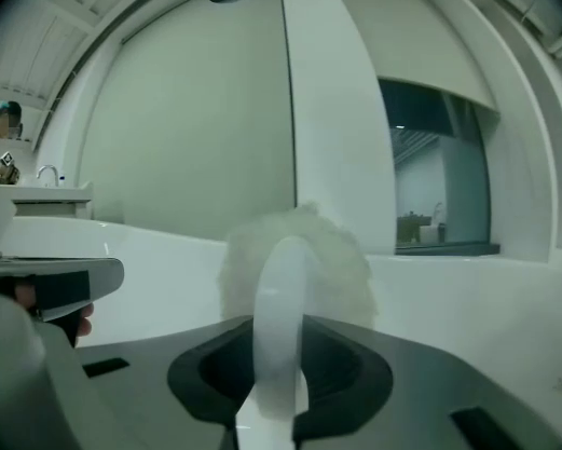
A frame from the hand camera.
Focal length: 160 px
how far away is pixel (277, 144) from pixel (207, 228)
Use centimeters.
Best guess: 35.4 cm.
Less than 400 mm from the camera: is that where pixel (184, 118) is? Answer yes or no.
No.
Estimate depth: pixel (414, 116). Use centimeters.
Somewhere near 66.2 cm.
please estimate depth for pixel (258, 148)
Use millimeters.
Roughly 488 mm from the viewpoint.
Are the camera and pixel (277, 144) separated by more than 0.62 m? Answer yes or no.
No.
